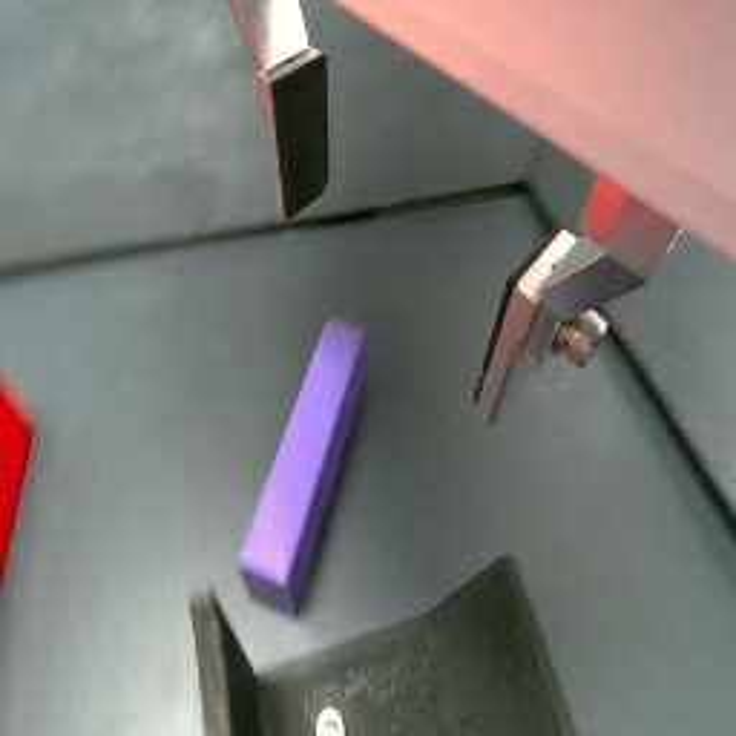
Is it pixel (x=378, y=159) or pixel (x=622, y=636) that's farther from the camera? Answer in a sentence.
Ranking pixel (x=378, y=159) and pixel (x=622, y=636) by depth, the farther comes out as pixel (x=378, y=159).
Quick one: depth of pixel (x=179, y=625)? A rough figure will do. Tell me briefly.
The distance between the lens and pixel (x=179, y=625) is 19 centimeters.
How far off is pixel (x=656, y=498) from whoever took this picture? A rough figure will do. Tell me briefly.
The z-distance from the camera to pixel (x=656, y=498) is 22 centimeters.
Let me know the depth of pixel (x=168, y=593). A rough figure will do. Answer in a sentence.
Relative to the camera, pixel (x=168, y=593) sits at a depth of 19 centimeters.
Depth of pixel (x=426, y=553) from the viewer? A rough figure will do. Tell me briefly.
Pixel (x=426, y=553) lies at roughly 20 centimeters from the camera.
camera to pixel (x=599, y=277) distance pls
A rough figure will do. Answer in a sentence.
From the look of it, pixel (x=599, y=277) is 10 centimeters from the camera.
